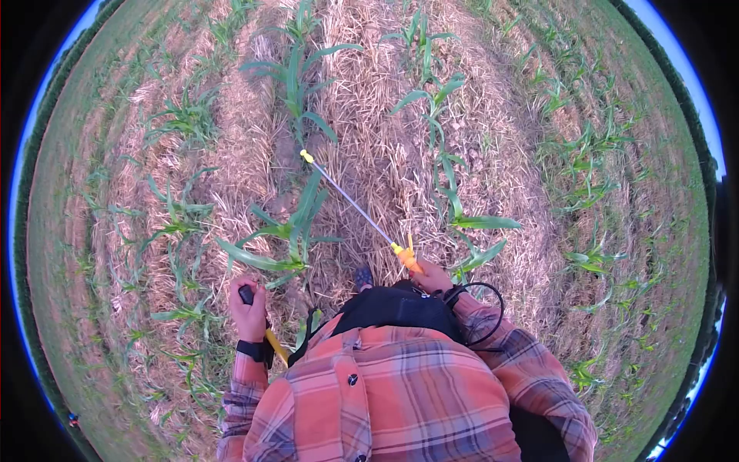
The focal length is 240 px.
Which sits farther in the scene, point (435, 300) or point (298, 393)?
point (435, 300)

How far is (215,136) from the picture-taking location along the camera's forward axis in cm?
115.2

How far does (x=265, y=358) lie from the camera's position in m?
0.366

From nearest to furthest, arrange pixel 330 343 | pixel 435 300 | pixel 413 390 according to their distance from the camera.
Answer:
pixel 413 390 → pixel 330 343 → pixel 435 300

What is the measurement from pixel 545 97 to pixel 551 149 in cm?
42.5

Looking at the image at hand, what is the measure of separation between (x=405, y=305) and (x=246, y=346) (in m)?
0.283

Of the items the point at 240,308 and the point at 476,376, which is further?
the point at 240,308

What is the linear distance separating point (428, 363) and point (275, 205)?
3.775 ft

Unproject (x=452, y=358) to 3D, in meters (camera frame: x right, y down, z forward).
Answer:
(0.088, 0.132, 0.222)

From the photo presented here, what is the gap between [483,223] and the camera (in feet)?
3.070

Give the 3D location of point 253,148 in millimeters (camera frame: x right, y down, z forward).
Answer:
(-689, -517, 1192)

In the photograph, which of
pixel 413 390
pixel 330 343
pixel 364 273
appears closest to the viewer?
pixel 413 390

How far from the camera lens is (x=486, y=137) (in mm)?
1220

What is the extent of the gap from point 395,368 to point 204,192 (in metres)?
1.564

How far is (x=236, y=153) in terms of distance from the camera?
1.217m

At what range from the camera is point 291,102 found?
96.1cm

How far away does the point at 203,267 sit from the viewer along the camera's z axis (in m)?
1.203

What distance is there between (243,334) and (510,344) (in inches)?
17.57

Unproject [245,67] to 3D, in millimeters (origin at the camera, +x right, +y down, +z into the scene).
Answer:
(-917, -1236, 1212)

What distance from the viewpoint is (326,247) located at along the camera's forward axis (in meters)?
1.161

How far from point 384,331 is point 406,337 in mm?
33

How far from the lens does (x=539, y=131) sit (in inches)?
48.13

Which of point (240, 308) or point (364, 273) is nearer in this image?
point (240, 308)
